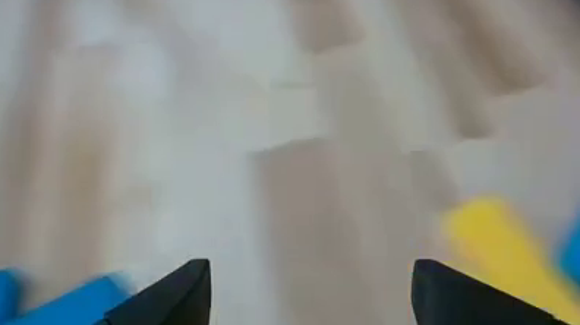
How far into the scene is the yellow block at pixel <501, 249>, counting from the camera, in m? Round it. approx. 0.21 meters
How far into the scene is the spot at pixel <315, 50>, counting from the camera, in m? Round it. approx. 0.33 meters
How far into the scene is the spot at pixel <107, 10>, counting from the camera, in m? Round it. approx. 0.39 meters
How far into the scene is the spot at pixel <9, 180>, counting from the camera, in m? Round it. approx. 0.29 meters
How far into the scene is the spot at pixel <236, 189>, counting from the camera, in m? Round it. approx. 0.27 meters
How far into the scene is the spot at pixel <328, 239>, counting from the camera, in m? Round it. approx. 0.24 meters
